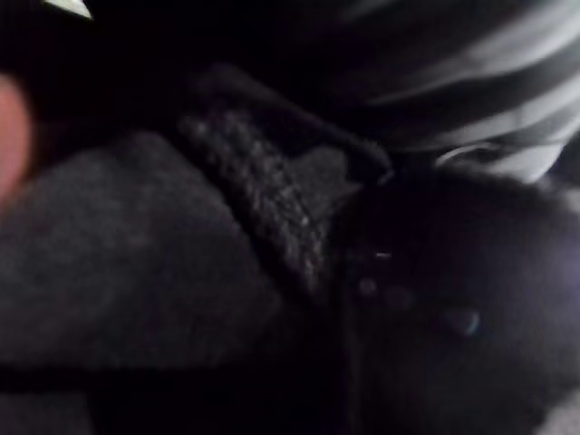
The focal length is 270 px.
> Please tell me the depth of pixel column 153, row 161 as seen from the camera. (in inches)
2.3 inches
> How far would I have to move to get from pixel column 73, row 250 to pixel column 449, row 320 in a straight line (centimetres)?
6.8 centimetres
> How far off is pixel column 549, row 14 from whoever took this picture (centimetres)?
5.9 centimetres
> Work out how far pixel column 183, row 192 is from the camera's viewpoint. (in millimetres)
57 millimetres
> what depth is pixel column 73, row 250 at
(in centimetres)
4.6 centimetres
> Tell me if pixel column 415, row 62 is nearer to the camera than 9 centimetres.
Yes
